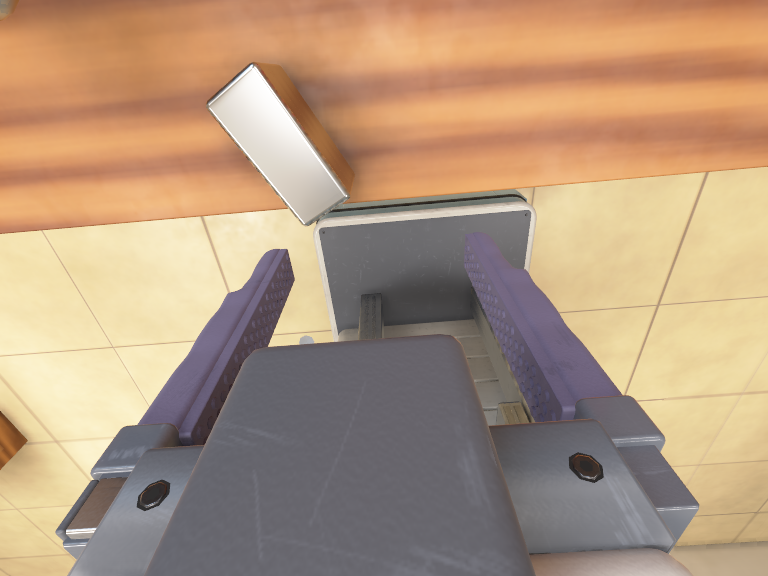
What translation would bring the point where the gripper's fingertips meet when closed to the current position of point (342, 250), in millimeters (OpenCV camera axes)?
(-102, -81, 739)

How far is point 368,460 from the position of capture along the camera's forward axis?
0.04 meters

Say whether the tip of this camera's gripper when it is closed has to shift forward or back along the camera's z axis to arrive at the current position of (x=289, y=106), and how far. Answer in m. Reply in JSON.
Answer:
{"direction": "forward", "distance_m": 0.037}

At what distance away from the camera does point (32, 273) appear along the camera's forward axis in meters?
1.17

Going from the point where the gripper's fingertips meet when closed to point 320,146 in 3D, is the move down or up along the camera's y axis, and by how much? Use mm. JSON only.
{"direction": "up", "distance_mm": 73}

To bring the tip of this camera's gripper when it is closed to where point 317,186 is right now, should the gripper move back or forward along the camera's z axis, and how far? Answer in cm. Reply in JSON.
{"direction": "forward", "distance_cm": 5.6}

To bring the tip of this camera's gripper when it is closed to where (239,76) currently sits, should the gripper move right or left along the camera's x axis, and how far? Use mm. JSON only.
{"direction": "left", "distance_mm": 75}

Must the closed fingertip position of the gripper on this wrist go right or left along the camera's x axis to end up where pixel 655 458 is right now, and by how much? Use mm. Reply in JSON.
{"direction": "right", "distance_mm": 53}

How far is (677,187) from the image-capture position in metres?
1.06

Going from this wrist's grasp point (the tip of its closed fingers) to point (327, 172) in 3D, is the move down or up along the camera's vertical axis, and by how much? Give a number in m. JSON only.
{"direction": "up", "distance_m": 0.057}

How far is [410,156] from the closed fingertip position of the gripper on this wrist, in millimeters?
138

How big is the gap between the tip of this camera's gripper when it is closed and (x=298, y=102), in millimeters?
132

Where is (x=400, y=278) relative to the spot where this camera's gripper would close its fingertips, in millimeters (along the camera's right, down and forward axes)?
(47, -11, 783)

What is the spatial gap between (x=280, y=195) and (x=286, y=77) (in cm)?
8.0

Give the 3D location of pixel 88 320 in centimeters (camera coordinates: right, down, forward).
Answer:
(-105.1, 11.6, 127.2)

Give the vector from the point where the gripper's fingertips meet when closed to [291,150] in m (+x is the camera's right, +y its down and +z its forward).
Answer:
(-0.052, -0.067, 0.045)

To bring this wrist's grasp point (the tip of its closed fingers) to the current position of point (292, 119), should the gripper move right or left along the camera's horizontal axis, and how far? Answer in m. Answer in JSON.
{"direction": "left", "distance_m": 0.049}

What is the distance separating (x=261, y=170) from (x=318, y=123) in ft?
0.20

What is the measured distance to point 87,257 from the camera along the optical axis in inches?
45.14

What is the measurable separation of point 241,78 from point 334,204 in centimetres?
8.3
